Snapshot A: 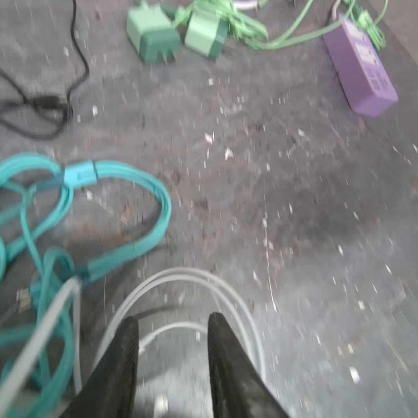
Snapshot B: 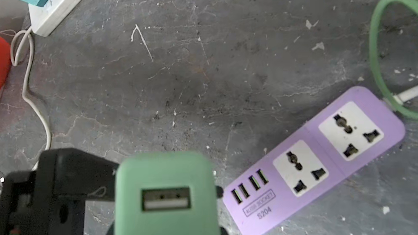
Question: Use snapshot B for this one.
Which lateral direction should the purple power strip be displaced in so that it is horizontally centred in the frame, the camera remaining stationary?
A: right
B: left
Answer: B

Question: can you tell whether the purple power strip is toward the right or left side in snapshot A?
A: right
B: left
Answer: A

